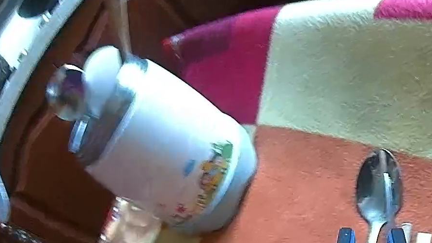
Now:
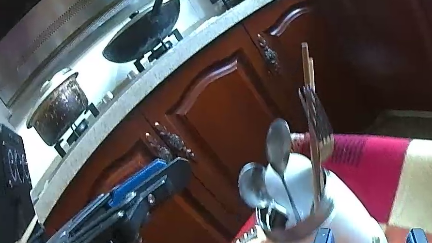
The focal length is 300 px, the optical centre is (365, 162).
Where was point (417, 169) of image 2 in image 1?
[287, 37]
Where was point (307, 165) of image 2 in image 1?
[119, 56]
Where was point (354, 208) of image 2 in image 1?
[173, 103]
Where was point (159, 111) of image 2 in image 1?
[67, 52]
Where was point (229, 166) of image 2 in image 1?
hidden
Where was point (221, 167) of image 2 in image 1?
hidden
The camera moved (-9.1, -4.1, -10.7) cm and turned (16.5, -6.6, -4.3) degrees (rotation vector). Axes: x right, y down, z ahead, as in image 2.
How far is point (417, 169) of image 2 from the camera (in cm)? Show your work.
In image 1: (287, 37)
Lens distortion: too large to triangulate
Depth by eye ≈ 34.9 cm
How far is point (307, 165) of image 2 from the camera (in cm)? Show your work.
In image 1: (119, 56)
Lens distortion: too large to triangulate
Depth by eye ≈ 28.5 cm
